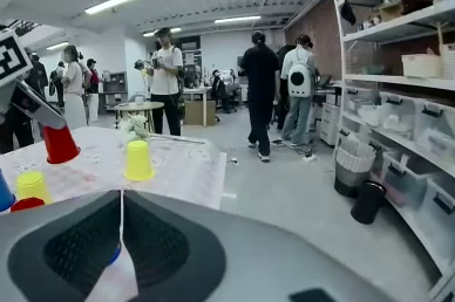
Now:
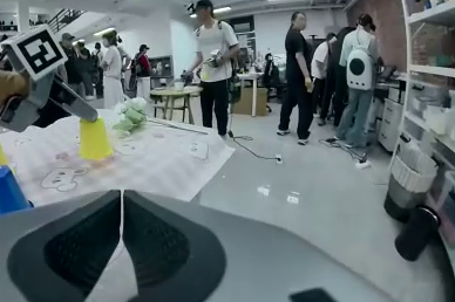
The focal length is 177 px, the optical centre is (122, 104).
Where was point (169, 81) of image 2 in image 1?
[124, 96]
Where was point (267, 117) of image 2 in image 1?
[217, 126]
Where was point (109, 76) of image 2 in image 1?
[70, 92]
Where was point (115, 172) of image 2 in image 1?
[157, 183]
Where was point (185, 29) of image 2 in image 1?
[138, 47]
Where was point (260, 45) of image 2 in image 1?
[206, 62]
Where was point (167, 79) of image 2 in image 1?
[121, 94]
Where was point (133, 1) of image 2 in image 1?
[90, 18]
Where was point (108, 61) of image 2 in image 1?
[70, 77]
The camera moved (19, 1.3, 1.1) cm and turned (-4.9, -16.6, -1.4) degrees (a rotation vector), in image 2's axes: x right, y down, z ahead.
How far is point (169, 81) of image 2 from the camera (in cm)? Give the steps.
In image 1: (124, 96)
Lens distortion: small
Corrected for the turn = (124, 96) rotated by (4.9, 16.6, 1.4) degrees = (178, 81)
Parallax in x = 178 - 169 = 9 px, too small to triangulate
Depth by eye ~ 478.2 cm
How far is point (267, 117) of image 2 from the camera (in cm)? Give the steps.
In image 1: (217, 126)
Lens distortion: too large to triangulate
Depth by eye ~ 263.3 cm
